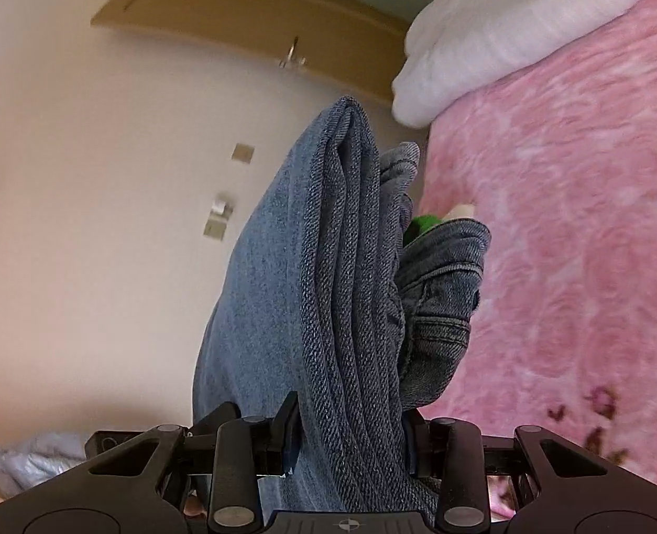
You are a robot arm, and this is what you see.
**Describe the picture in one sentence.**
A black gripper holds folded blue denim beside a pink patterned blanket, with a pale wall in the background.

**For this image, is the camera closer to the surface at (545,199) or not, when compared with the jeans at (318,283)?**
No

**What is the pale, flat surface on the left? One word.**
Wall

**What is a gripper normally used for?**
It is used to grasp, hold and move objects.

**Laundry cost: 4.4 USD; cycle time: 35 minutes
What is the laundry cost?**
4.4 USD

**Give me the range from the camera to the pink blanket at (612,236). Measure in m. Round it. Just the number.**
0.43

